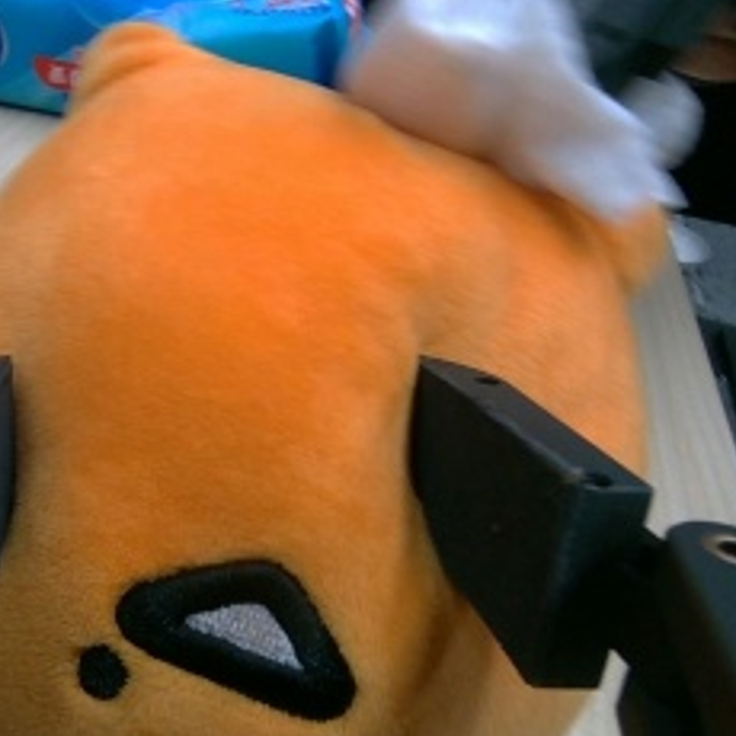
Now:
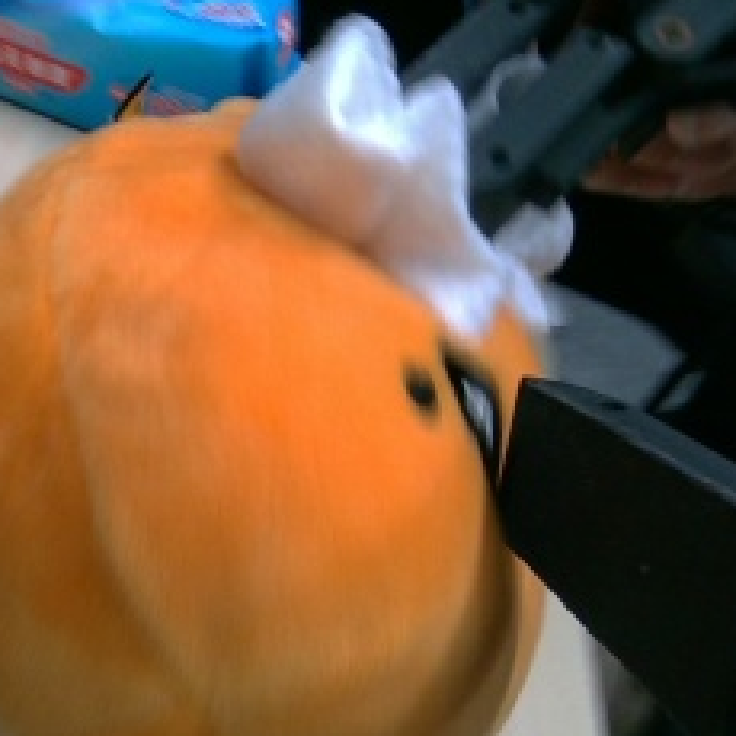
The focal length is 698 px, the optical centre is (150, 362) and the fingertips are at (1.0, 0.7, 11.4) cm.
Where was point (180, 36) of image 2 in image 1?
[252, 30]
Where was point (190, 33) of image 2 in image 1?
[260, 25]
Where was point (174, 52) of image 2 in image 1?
[248, 46]
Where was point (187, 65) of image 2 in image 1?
[261, 56]
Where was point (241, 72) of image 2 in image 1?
[314, 53]
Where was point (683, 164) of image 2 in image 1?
out of view
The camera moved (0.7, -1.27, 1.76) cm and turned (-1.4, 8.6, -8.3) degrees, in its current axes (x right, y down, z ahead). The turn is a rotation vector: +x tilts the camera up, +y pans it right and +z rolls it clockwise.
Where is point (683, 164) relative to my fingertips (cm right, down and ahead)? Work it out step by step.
Match in image 1: out of view, so can't triangulate
Estimated depth ≈ 17.7 cm
Right of the camera ≈ 13.7 cm
Down from the camera ≈ -5.1 cm
Offset = (right, down, depth) - fingertips = (13.7, -5.1, 17.7) - (1.0, 0.7, 11.4) = (12.7, -5.8, 6.3) cm
Between the fingers? no
